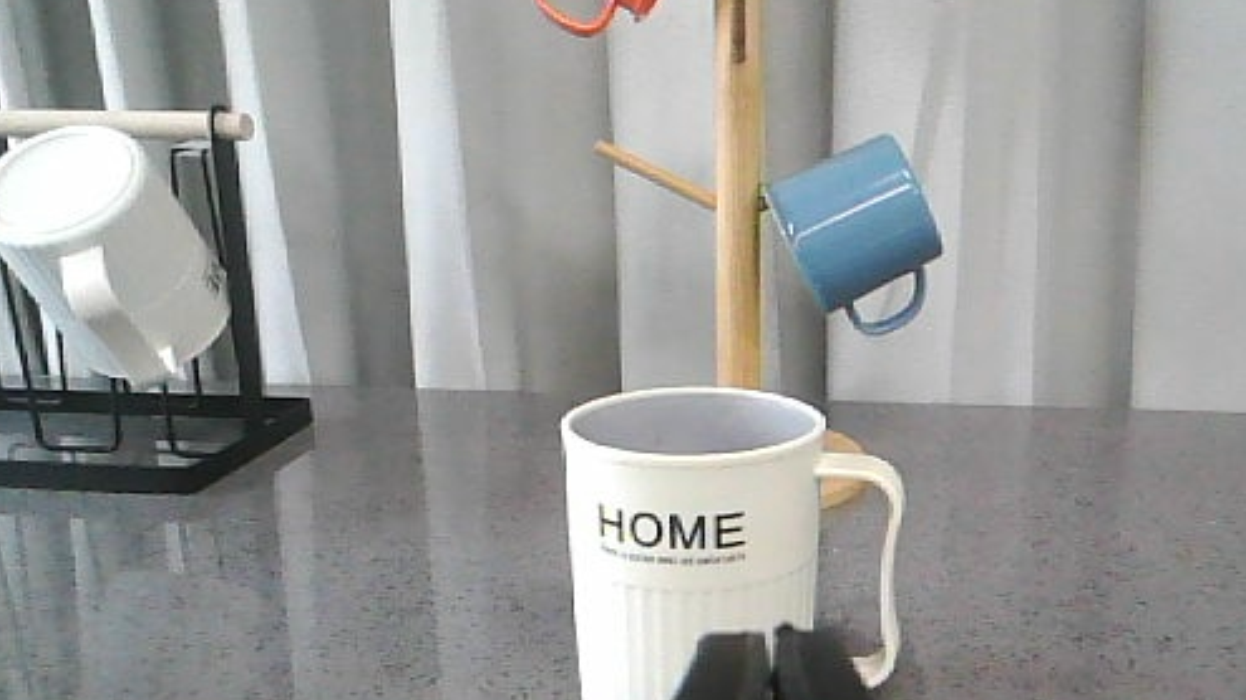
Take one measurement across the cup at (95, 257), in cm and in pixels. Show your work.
Physical span ~ 7.7 cm
Opposite edges: (39, 301), (175, 198)
Apparent span = sqrt((175 - 39)**2 + (301 - 198)**2) = 171 px
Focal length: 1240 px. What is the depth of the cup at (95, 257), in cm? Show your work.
Depth = focal length * physical span / apparent span = 1240 * 7.7 / 171 = 55.8 cm
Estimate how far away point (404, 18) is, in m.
0.73
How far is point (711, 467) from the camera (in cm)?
35.4
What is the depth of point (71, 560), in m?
0.53
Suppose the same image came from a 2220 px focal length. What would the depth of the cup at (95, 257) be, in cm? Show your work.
Depth = focal length * physical span / apparent span = 2220 * 7.7 / 171 = 100.0 cm
